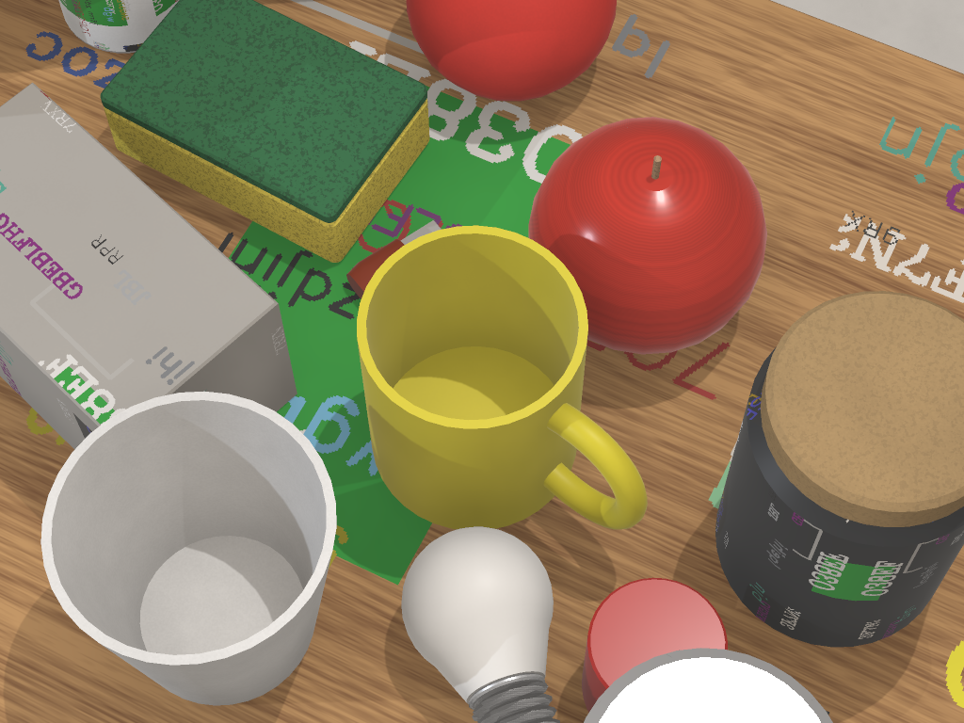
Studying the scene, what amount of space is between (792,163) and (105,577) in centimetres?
29.9

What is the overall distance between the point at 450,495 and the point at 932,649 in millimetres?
167

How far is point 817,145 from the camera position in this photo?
706 mm

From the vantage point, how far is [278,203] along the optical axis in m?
0.665

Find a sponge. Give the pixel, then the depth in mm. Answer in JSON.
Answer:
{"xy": [269, 120], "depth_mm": 670}

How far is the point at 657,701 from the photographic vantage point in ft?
1.614

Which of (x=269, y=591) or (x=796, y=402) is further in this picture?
(x=269, y=591)

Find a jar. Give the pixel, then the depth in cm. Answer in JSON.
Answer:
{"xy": [849, 471], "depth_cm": 51.8}

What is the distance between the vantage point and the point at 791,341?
21.16 inches

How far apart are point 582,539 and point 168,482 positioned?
0.141 m

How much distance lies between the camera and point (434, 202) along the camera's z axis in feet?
2.278

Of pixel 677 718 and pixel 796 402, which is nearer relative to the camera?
pixel 677 718

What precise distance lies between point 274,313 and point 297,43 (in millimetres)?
132

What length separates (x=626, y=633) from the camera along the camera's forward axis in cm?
57.1

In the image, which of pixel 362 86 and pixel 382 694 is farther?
pixel 362 86

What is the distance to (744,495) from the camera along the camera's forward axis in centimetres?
56.6

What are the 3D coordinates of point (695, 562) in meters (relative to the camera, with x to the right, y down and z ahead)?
(0.072, 0.068, 0.627)

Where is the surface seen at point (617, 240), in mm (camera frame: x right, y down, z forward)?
(44, -39, 605)

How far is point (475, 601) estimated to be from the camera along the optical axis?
57.1 centimetres
